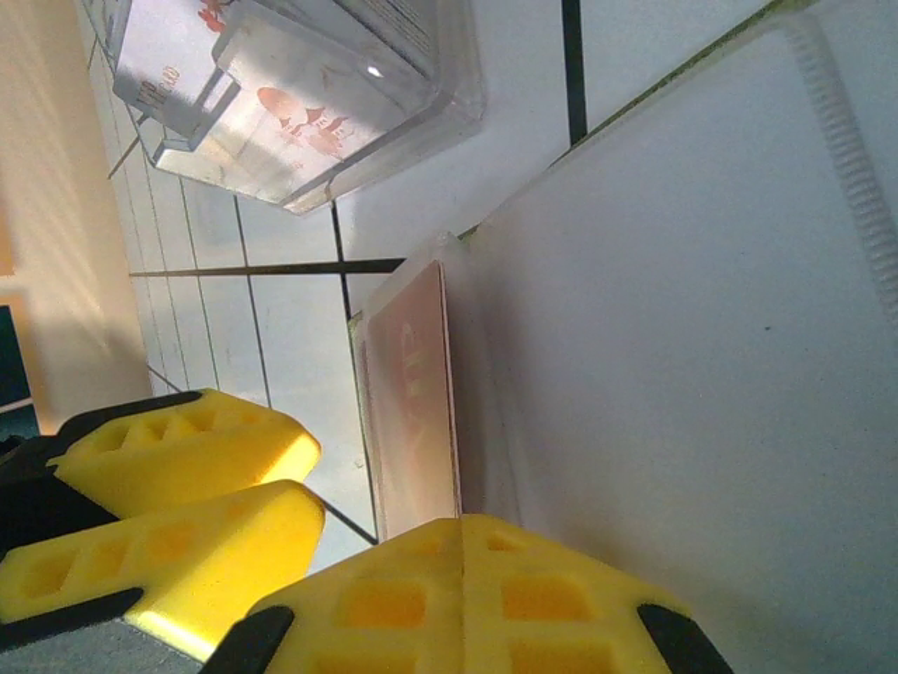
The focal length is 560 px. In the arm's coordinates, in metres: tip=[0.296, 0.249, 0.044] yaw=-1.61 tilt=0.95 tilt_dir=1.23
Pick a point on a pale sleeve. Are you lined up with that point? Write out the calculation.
Pale sleeve: pixel (674, 282)
Spot straight below the gripper: (586, 491)
Offset right in the image ≈ 0.017 m
Offset up in the image ≈ 0.044 m
Image right, in the arm's axes = (cos(yaw), sin(yaw)) = (cos(-1.61), sin(-1.61)) = (-0.039, -0.999)
Image up, in the arm's axes = (-sin(yaw), cos(yaw)) = (0.999, -0.039)
Move = offset right × image right + offset up × image up = 0.017 × (-0.039, -0.999) + 0.044 × (0.999, -0.039) = (0.043, -0.019) m
Goal = tip + move = (0.296, 0.249) + (0.043, -0.019) = (0.339, 0.230) m
Distance to move = √(0.043² + (-0.019)²) = 0.047 m
Lined up (within 0.02 m)? 0.047 ≥ 0.02, so no
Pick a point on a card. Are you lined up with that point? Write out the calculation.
Card: pixel (409, 407)
Spot straight below the gripper: (586, 491)
Offset right in the image ≈ -0.044 m
Offset up in the image ≈ 0.009 m
Image right, in the arm's axes = (cos(yaw), sin(yaw)) = (cos(-1.61), sin(-1.61)) = (-0.039, -0.999)
Image up, in the arm's axes = (-sin(yaw), cos(yaw)) = (0.999, -0.039)
Move = offset right × image right + offset up × image up = -0.044 × (-0.039, -0.999) + 0.009 × (0.999, -0.039) = (0.011, 0.044) m
Goal = tip + move = (0.296, 0.249) + (0.011, 0.044) = (0.307, 0.293) m
Distance to move = √(0.011² + 0.044²) = 0.045 m
Lined up (within 0.02 m)? 0.045 ≥ 0.02, so no
